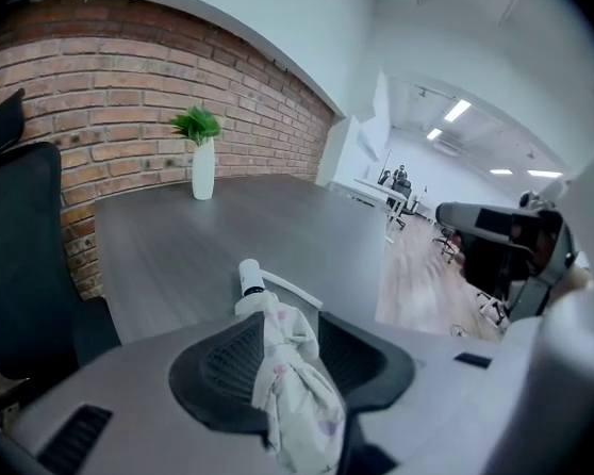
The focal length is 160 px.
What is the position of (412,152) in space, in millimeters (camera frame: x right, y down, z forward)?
(3891, -2795, 4388)

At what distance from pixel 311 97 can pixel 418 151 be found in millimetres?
5376

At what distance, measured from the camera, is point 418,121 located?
11.926 ft

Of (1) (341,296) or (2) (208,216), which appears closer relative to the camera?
(1) (341,296)

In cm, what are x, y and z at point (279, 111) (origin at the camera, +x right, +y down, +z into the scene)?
(-10.5, -80.9, 86.6)

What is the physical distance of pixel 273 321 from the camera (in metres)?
0.166

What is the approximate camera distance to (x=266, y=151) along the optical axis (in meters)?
0.962

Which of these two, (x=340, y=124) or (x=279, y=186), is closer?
(x=279, y=186)

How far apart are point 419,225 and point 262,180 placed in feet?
18.235

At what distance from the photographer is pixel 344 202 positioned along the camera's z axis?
35.51 inches

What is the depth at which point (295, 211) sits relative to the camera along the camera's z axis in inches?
23.68

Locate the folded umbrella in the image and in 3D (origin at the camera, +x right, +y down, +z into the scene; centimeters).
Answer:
[292,382], at (-0.3, 12.6, 11.2)

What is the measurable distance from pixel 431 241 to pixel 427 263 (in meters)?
1.738

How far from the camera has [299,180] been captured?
1121mm

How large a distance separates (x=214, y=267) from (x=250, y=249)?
93 millimetres

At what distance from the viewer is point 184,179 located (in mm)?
604

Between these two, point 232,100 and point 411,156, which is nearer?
point 232,100

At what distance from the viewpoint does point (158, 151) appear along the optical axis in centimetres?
44.9
